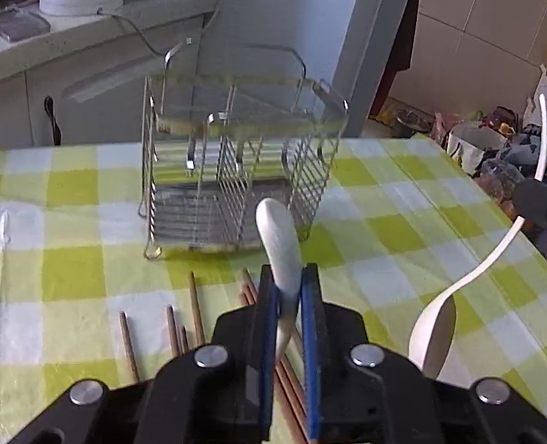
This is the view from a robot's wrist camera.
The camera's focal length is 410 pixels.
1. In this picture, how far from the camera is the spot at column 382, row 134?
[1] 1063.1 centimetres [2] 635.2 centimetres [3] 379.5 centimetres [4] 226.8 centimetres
[4] 226.8 centimetres
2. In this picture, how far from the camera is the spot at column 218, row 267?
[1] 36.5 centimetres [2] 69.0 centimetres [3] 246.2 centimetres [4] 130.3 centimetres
[1] 36.5 centimetres
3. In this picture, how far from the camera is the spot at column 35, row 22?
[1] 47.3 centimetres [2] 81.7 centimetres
[1] 47.3 centimetres
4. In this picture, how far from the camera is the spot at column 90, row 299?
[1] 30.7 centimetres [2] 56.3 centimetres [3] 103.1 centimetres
[1] 30.7 centimetres
